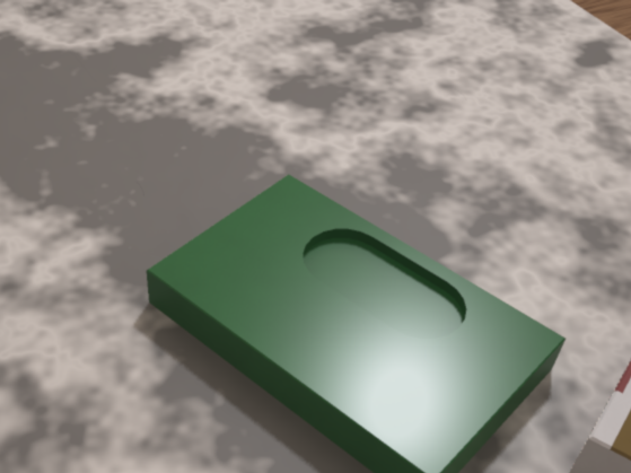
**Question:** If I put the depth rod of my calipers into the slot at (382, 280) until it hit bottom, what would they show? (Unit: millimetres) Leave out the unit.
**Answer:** 5

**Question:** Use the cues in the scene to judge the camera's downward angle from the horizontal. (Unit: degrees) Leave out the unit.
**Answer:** 42

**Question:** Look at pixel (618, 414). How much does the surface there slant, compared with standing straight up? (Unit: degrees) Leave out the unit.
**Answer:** 90

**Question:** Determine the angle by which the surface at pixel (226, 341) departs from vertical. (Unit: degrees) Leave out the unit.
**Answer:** 0

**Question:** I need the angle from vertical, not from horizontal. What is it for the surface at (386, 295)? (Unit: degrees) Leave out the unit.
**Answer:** 90

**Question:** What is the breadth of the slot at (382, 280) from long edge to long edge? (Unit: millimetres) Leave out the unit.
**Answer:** 32

